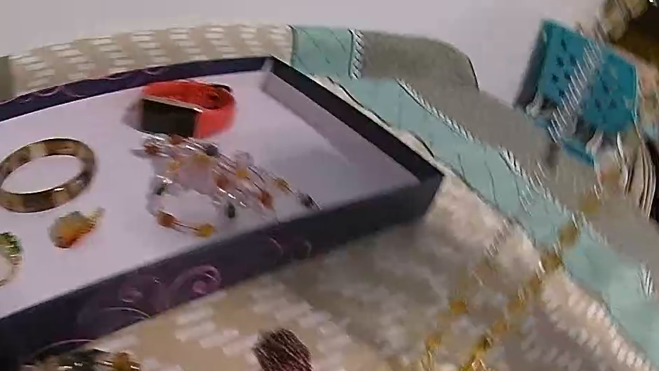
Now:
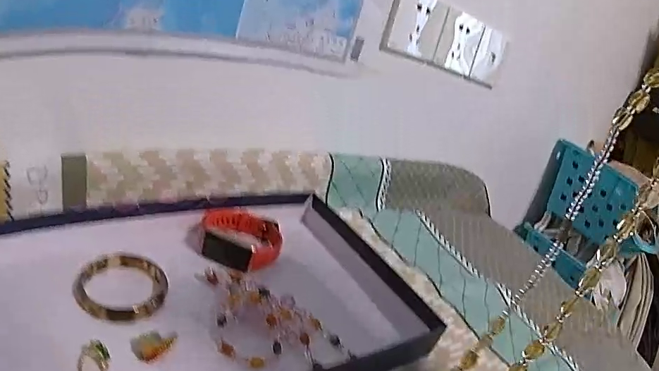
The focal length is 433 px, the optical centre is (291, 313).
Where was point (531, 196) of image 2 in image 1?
[519, 77]
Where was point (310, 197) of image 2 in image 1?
[269, 60]
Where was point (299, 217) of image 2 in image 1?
[259, 85]
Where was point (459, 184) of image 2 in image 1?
[442, 60]
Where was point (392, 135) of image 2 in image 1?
[360, 6]
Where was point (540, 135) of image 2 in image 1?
[525, 13]
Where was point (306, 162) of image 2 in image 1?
[263, 34]
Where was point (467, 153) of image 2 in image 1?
[446, 28]
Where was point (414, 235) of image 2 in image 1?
[396, 101]
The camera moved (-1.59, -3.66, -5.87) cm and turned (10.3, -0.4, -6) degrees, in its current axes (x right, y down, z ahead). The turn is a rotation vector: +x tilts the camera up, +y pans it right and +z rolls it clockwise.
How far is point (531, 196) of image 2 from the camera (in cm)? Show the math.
In image 1: (519, 77)
Lens distortion: too large to triangulate
Depth ≈ 84.5 cm
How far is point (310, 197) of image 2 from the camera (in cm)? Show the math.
In image 1: (269, 60)
Lens distortion: too large to triangulate
Depth ≈ 39.9 cm
